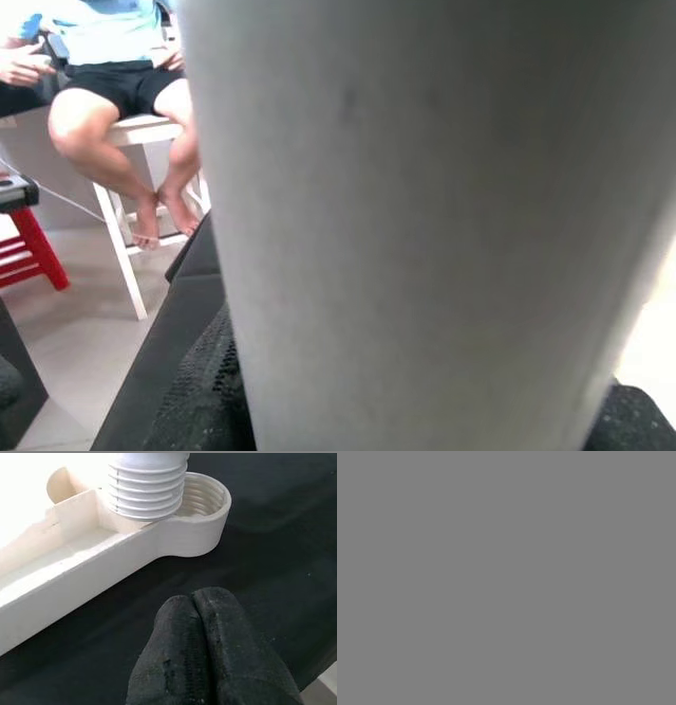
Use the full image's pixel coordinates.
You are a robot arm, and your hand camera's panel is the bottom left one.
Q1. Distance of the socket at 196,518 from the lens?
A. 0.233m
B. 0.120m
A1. A. 0.233m

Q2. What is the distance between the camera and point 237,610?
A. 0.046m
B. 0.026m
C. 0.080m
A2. C. 0.080m

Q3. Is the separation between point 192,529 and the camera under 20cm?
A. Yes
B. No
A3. B. No

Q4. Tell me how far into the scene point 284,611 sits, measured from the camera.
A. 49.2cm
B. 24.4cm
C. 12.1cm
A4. B. 24.4cm

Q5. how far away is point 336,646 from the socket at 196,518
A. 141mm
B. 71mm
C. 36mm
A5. A. 141mm

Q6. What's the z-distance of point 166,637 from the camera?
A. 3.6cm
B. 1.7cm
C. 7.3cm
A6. C. 7.3cm

